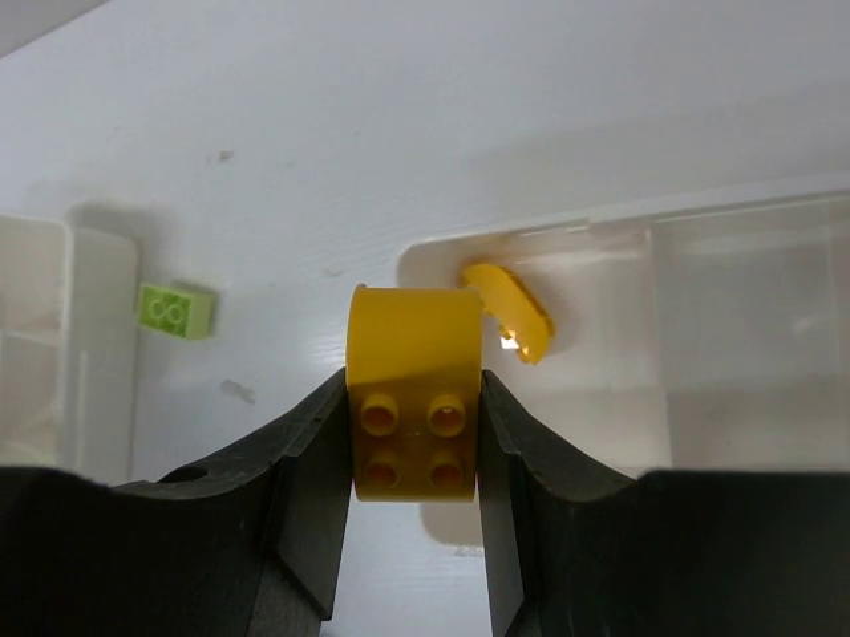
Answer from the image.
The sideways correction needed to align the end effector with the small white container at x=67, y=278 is 242 millimeters to the left.
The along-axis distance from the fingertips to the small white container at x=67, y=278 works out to 157 millimeters.
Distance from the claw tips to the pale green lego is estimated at 284 millimeters.
